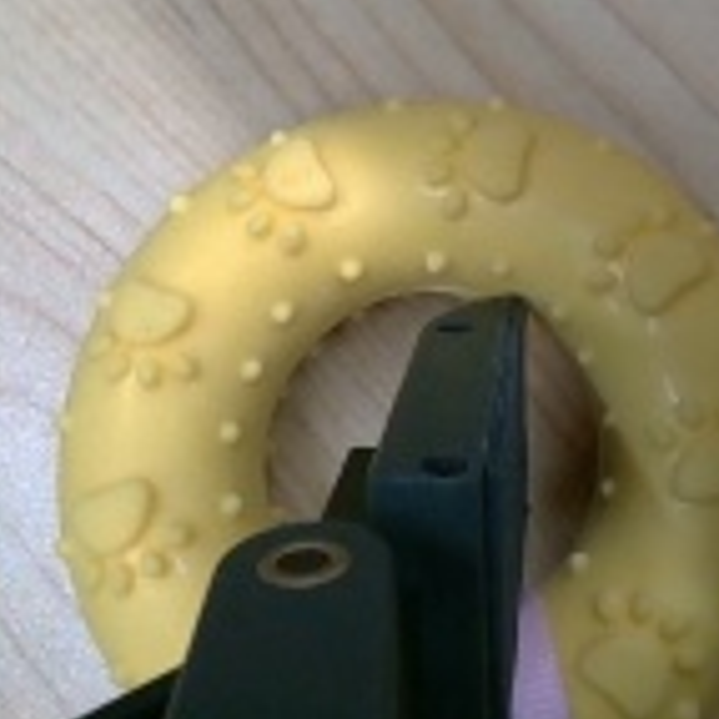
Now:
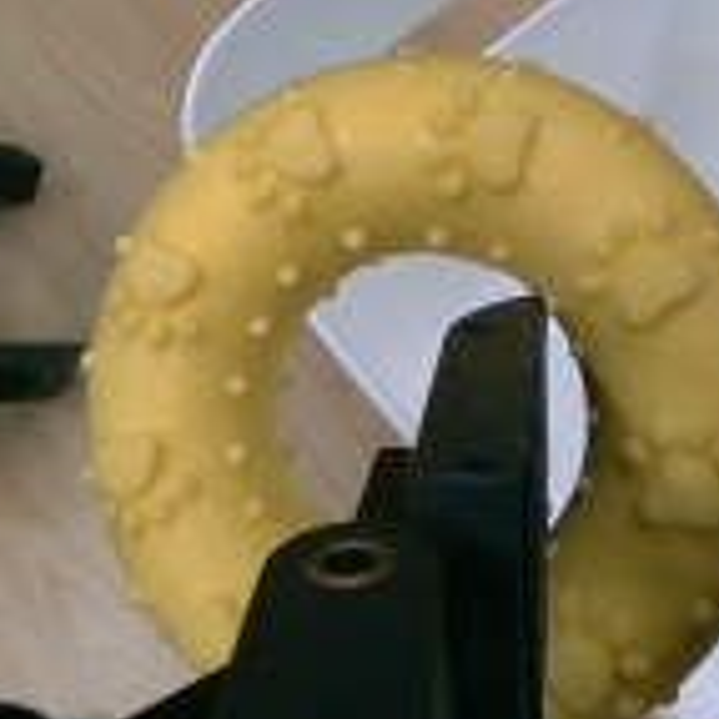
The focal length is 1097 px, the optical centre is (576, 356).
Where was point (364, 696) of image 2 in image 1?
on the gripper
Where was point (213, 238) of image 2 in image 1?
moved
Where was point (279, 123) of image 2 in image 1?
moved
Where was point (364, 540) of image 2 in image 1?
on the gripper
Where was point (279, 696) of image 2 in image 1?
on the gripper
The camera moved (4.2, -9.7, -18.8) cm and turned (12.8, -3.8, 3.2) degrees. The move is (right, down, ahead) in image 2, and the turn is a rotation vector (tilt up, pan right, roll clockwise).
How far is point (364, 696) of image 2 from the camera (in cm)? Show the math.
In image 1: it moves with the camera, so can't triangulate
Estimated depth ≈ 5.9 cm
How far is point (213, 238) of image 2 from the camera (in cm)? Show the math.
In image 1: it moved, so can't triangulate
Estimated depth ≈ 9.2 cm
